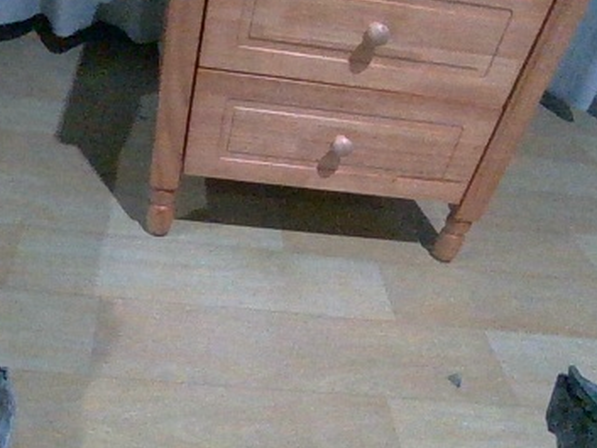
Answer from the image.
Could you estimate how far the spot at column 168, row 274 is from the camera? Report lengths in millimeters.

about 831 millimeters

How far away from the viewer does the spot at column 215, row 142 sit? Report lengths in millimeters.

about 823 millimeters

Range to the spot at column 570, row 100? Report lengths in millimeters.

about 1450 millimeters

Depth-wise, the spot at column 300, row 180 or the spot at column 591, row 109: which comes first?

the spot at column 300, row 180

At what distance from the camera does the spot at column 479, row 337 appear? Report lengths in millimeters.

about 873 millimeters

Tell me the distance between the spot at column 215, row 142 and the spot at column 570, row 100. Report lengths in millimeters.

about 915 millimeters

